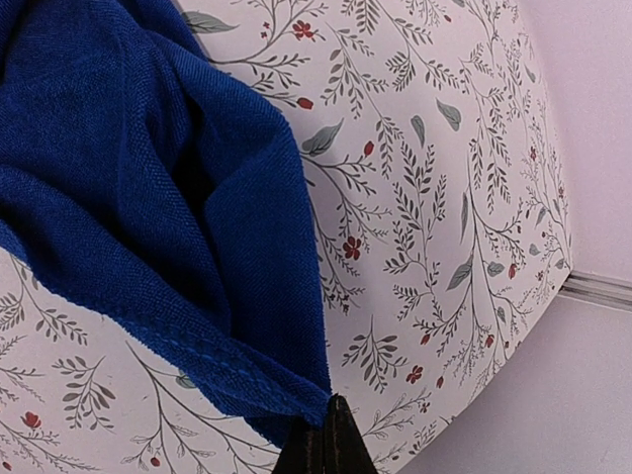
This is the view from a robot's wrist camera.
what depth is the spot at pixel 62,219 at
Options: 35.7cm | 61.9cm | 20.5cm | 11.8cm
11.8cm
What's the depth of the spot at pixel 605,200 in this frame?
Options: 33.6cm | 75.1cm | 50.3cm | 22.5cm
33.6cm
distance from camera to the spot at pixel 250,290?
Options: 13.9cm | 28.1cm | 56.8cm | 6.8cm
13.9cm
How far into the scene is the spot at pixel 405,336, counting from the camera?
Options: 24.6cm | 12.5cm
24.6cm
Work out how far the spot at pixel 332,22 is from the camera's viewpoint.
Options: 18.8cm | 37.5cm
18.8cm
